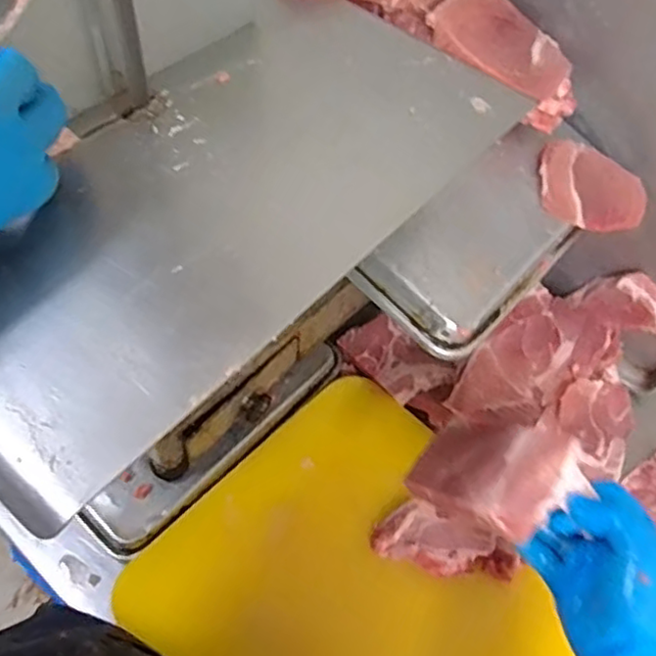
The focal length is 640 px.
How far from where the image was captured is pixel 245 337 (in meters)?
0.32

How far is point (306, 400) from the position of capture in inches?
27.96

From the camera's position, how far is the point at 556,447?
1.486ft

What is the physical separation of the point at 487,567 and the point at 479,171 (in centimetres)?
35.8

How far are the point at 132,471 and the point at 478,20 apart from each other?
20.67 inches

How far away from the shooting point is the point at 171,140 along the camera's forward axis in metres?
0.41

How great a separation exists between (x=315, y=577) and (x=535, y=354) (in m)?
0.32

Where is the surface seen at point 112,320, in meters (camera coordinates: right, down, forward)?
(-0.108, -0.004, 0.322)

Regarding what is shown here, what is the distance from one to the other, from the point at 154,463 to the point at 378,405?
0.789 ft

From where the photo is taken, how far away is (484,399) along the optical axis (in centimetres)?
65.0

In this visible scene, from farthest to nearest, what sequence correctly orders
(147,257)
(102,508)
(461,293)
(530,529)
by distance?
(102,508) > (461,293) > (530,529) > (147,257)

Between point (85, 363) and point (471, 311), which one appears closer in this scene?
point (85, 363)

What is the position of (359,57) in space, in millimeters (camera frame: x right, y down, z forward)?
(23, -197, 468)

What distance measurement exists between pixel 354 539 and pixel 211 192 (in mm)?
383

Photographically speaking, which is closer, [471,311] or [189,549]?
[471,311]

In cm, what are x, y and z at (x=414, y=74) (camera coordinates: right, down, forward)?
(6.2, -18.0, 45.9)

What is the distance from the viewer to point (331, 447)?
0.67 meters

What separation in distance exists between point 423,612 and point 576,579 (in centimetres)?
18.1

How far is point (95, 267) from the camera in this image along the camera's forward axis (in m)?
0.34

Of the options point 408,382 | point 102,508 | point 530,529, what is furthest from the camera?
point 408,382

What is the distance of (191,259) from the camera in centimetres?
35.0

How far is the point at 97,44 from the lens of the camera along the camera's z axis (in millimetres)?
398

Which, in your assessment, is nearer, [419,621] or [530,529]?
[530,529]
